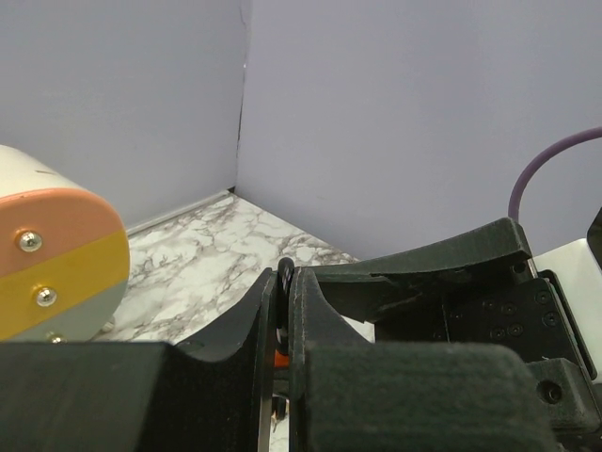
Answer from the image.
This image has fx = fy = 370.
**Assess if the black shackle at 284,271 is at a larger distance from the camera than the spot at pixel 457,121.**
No.

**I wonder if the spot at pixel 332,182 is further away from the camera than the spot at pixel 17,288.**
Yes.

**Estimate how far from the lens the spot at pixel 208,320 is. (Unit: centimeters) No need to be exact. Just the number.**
59

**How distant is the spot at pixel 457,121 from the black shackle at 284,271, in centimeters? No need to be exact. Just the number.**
61

